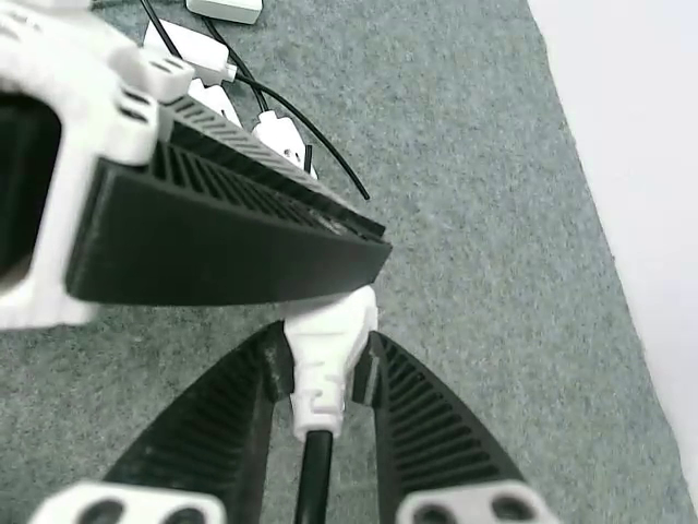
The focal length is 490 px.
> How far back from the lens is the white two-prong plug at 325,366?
That's 12.4 centimeters.
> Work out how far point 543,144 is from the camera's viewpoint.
Point 543,144 sits about 50.8 centimeters away.
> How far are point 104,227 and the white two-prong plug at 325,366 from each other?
That's roughly 6.8 centimeters.
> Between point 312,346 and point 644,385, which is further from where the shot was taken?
point 644,385
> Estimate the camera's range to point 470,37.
Approximately 50.0 centimeters.
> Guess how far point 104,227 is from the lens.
Point 104,227 sits about 7.1 centimeters away.
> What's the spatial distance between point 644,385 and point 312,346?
About 48.0 centimeters apart.
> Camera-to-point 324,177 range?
Looks like 38.3 centimeters.
